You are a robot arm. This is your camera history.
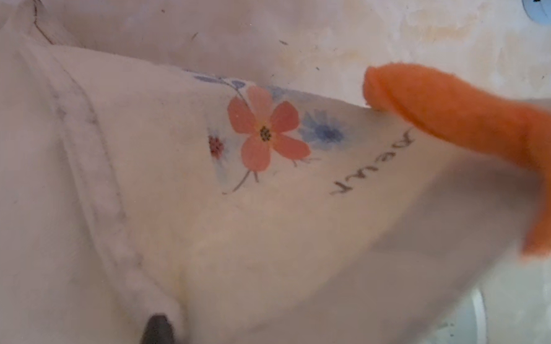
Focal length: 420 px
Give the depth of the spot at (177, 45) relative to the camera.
10.7 inches

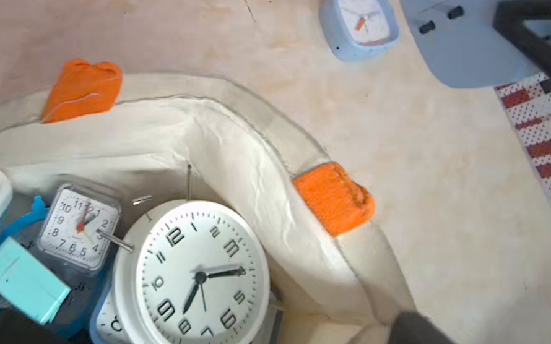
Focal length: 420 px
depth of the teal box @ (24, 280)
11.4 inches

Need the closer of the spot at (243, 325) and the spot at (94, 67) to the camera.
the spot at (94, 67)

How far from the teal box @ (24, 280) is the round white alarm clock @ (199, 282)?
5.1 inches

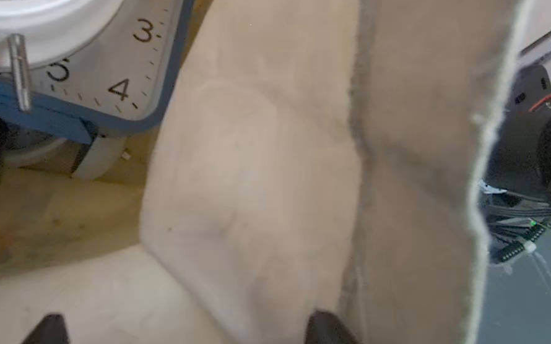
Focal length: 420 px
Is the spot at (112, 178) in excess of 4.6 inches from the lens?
yes

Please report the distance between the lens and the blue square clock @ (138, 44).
7.2 inches

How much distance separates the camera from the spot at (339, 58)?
4.1 inches

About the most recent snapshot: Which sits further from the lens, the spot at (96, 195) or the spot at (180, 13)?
the spot at (96, 195)

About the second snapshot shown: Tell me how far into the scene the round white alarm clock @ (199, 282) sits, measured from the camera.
12.3 inches

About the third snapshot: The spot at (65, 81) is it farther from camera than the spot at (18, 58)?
yes

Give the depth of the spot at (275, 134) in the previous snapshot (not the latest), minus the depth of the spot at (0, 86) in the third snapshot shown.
4.8 inches

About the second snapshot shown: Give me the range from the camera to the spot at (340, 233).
10.6 inches

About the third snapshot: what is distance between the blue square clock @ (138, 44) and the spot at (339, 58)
4.5 inches

